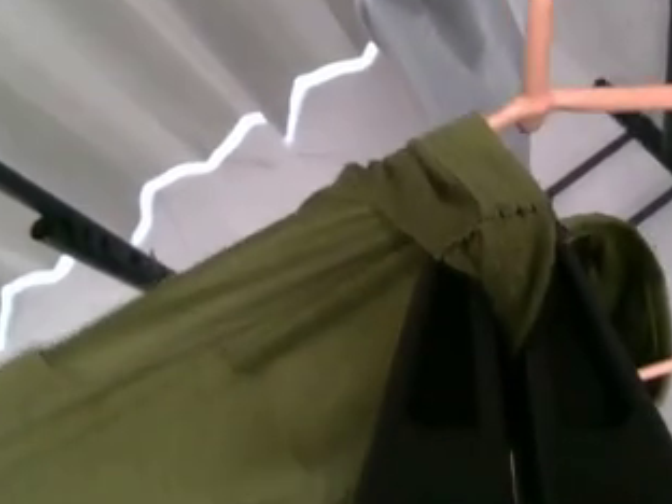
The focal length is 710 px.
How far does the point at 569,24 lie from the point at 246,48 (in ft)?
2.184

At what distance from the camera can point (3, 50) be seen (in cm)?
120.4

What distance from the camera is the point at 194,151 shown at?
155.8 cm

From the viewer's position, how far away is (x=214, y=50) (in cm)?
135.9

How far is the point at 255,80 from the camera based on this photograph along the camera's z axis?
1.467 metres

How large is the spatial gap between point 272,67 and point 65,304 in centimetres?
69.4

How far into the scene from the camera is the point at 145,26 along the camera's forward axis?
1.269 metres

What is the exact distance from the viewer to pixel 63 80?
1290 millimetres

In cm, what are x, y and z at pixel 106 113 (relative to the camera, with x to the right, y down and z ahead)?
(-43.5, -26.8, 138.7)

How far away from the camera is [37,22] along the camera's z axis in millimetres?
1180

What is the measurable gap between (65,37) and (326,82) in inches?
22.17

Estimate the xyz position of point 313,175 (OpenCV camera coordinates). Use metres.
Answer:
(-0.044, -0.164, 1.497)

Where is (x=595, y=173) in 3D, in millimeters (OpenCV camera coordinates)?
(491, -149, 1260)

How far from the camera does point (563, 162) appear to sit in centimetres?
128.8

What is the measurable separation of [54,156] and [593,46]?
108.6 cm

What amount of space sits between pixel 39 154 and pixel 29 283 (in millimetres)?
401

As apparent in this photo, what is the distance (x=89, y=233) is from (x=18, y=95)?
0.708 m

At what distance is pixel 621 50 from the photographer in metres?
1.325
